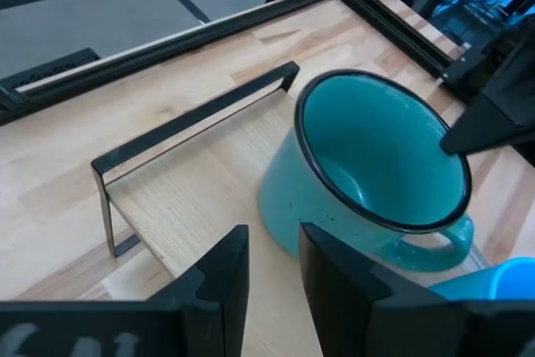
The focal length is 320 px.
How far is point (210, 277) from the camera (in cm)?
6.8
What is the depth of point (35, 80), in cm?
73.7
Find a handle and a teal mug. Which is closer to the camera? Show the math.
Handle: at (412, 257), depth ~ 22.7 cm
Teal mug: at (362, 178), depth ~ 26.2 cm
Compare the depths: 22.7 < 26.2
Closer to the camera: handle
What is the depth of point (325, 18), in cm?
69.0
